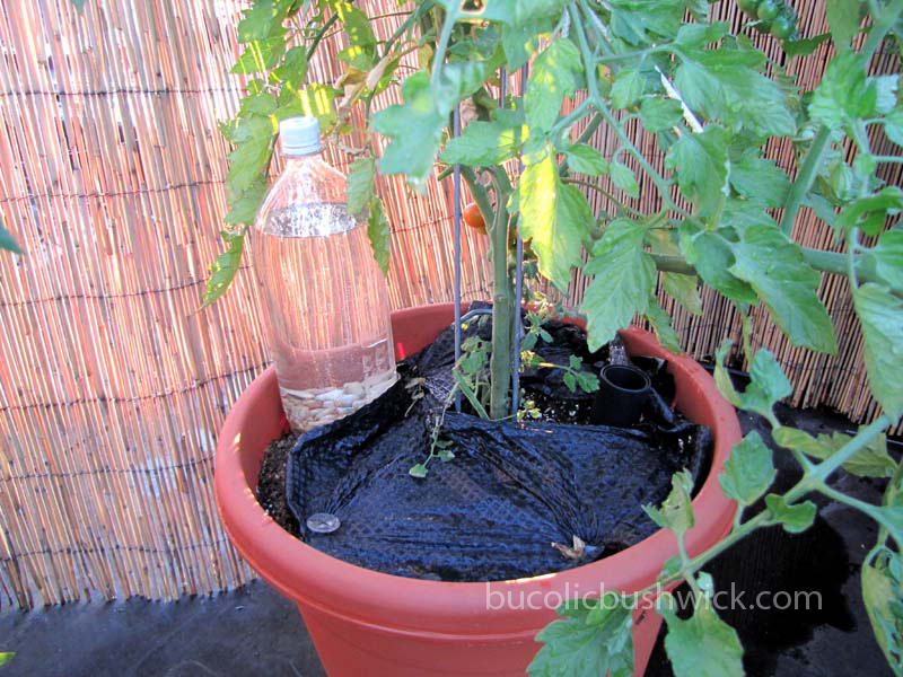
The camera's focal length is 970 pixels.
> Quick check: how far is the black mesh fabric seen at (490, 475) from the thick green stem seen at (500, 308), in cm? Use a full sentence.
distance from the black mesh fabric seen at (490, 475) to the thick green stem seen at (500, 308) is roughly 14.6 centimetres
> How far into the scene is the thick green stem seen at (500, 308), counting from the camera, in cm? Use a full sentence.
The distance between the lens and the thick green stem seen at (500, 308) is 85.5 centimetres.
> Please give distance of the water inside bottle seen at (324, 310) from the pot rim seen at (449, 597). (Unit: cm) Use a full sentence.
The 3D distance between the water inside bottle seen at (324, 310) and the pot rim seen at (449, 597) comes to 44.0 centimetres.
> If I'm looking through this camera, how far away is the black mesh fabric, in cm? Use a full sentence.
The black mesh fabric lies at roughly 85.0 centimetres from the camera.
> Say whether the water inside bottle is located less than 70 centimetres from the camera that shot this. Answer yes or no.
No.
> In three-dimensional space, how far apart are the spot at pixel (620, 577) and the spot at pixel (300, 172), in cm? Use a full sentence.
The spot at pixel (620, 577) and the spot at pixel (300, 172) are 49.7 centimetres apart.
